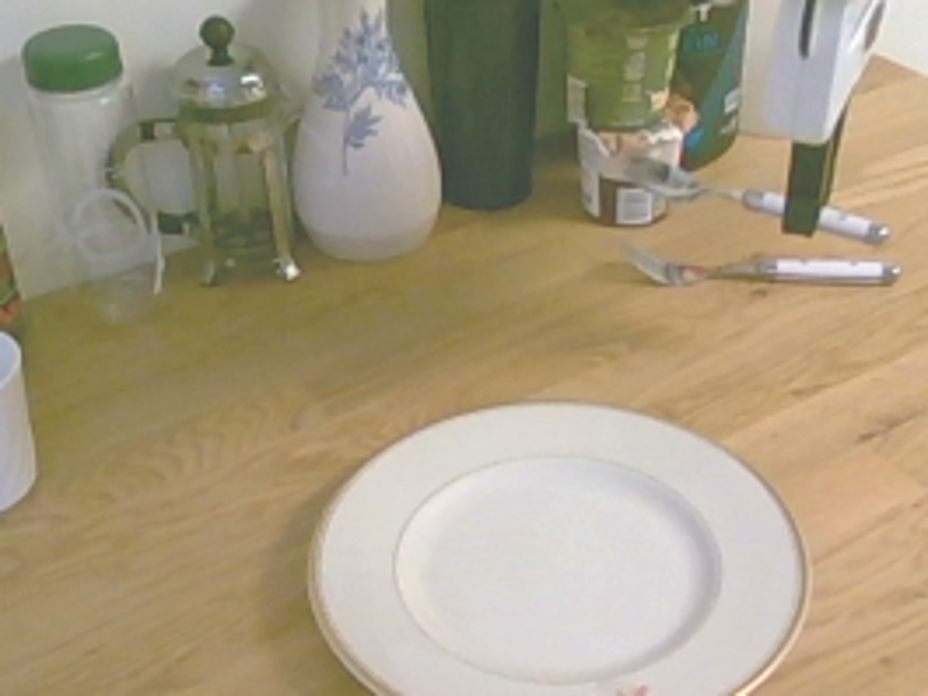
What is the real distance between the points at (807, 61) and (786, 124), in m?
0.033
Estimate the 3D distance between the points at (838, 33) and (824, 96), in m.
0.030
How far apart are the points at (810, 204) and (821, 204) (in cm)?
0.6
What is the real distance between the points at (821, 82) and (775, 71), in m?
0.022
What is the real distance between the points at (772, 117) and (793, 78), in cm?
2.2
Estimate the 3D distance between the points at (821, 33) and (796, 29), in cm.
1.2
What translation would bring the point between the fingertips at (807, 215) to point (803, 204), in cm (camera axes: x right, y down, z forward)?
-0.6, -0.4, -1.5
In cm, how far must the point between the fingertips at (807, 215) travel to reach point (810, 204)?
1.8
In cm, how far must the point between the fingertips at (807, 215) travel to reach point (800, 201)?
1.9
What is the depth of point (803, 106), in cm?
66.2
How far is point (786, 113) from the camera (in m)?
0.667
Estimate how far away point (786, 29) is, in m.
0.648
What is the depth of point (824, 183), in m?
0.775
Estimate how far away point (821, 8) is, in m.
0.639
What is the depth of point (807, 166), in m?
0.772
